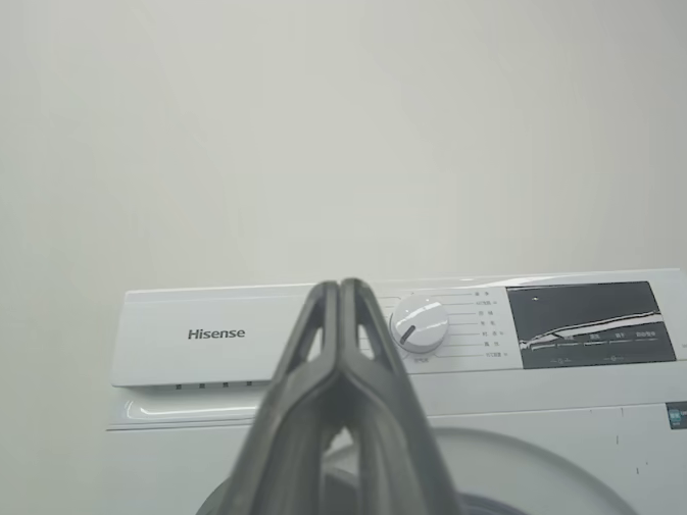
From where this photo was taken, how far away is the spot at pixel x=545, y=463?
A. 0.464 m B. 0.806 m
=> A
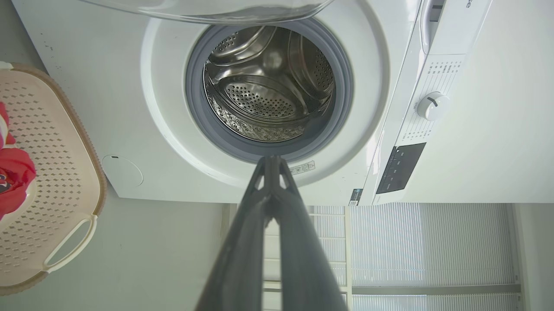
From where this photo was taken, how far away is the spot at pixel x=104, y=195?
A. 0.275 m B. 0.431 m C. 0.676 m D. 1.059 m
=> B
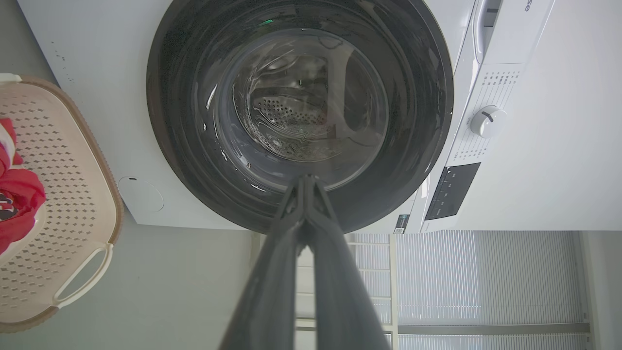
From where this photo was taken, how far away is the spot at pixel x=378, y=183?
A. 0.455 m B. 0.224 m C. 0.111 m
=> A
